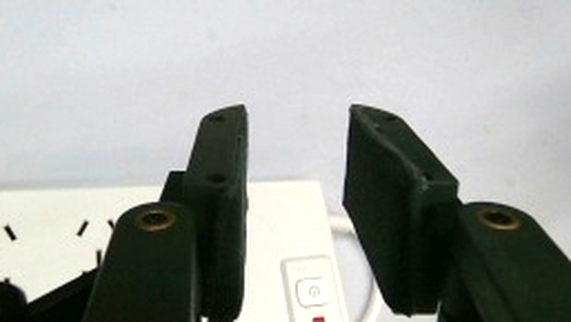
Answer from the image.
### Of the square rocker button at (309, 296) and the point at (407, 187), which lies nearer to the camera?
The point at (407, 187).

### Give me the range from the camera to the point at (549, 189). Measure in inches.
About 14.8 inches.

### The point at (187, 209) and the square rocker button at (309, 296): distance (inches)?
About 7.1 inches.

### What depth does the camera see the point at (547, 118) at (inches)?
About 16.0 inches.

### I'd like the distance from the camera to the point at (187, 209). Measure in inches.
About 3.1 inches.

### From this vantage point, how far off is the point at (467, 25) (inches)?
About 16.3 inches.

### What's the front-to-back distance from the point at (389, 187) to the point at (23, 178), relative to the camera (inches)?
About 5.9 inches.

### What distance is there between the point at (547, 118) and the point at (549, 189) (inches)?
About 2.6 inches.

